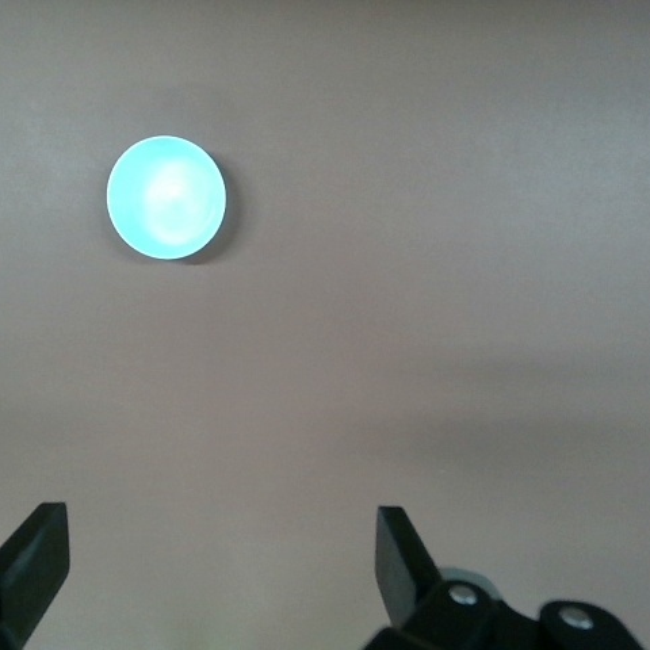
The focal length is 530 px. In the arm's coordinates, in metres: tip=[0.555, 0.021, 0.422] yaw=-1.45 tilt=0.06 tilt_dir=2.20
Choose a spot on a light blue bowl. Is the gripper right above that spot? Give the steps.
Light blue bowl: pixel (167, 195)
Going straight down, the gripper lands at: (269, 325)
Gap right in the picture ~ -0.107 m
Gap up in the picture ~ 0.141 m
Picture right, in the arm's axes = (cos(yaw), sin(yaw)) = (cos(-1.45), sin(-1.45)) = (0.121, -0.993)
Picture up, in the arm's axes = (-sin(yaw), cos(yaw)) = (0.993, 0.121)
Move = gap right * picture right + gap up * picture up = -0.107 * (0.121, -0.993) + 0.141 * (0.993, 0.121) = (0.127, 0.123) m
Goal = tip + move = (0.555, 0.021) + (0.127, 0.123) = (0.682, 0.144) m
Length of the move = sqrt(0.127**2 + 0.123**2) = 0.177 m
Lined up (within 0.02 m)? 0.177 >= 0.02, so no
